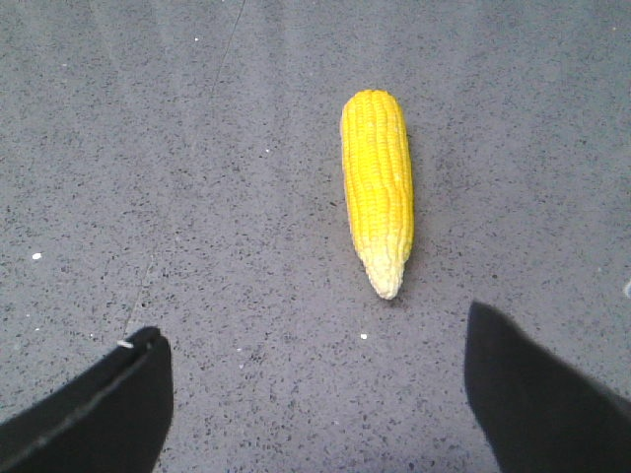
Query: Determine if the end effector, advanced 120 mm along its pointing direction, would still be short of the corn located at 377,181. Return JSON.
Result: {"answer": true}
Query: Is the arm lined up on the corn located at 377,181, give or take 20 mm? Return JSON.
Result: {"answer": false}
